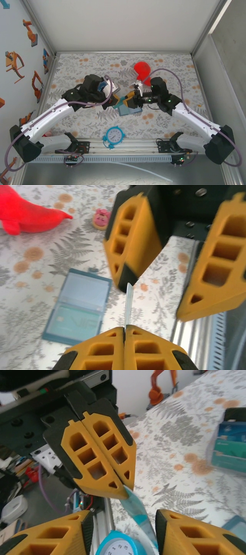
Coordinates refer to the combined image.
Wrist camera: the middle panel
(1) What's the overall length of the card holder at (77, 308), in cm? Just the number.
Solution: 15.7
(2) Would you mind estimating how wide the card holder at (77, 308) is, in cm? Just the number.
Solution: 9.9
